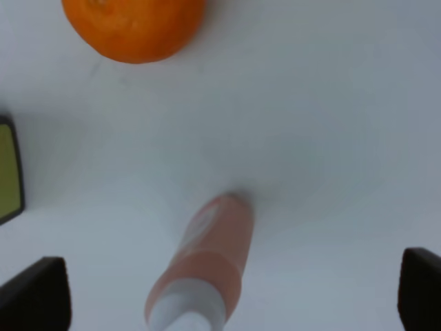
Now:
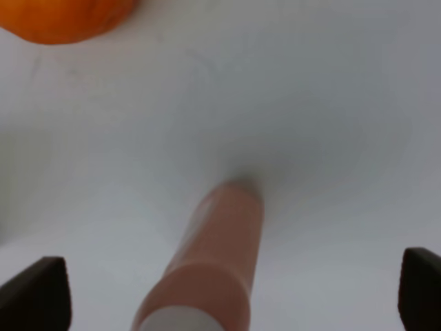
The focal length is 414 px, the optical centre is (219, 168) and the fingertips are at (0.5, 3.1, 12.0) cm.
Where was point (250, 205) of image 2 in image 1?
[243, 213]
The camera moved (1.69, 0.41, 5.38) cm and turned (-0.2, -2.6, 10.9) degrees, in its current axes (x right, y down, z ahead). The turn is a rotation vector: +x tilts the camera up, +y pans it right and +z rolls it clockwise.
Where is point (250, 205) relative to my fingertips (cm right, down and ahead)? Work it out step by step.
In image 1: (243, 213)
Lens distortion: small
Without the rotation = (243, 213) rotated by (0.2, 2.6, -10.9) degrees = (270, 205)
Shift in x = 270 - 250 = 20 px
Pixels from centre = 270 - 219 = 51 px
Depth = (focal length × move right - pixels from centre × move ahead) / shift = (414 × 1.69 - 51 × 5.38) / 20 = (699.66 - 274.38) / 20 = 425.28 / 20 = 21.3 cm
Right of the camera = (x - centre x) × depth / focal length = (250 - 219) × 21.3 / 414 = 1.6 cm
Down from the camera = (y - centre y) × depth / focal length = (205 - 168) × 21.3 / 414 = 1.9 cm
From the fingertips = (right, down, depth) - fingertips = (1.6, 1.9, 21.3) - (0.5, 3.1, 12.0) = (1.1, -1.2, 9.3) cm
If I closed now, would that point be between the fingertips? no
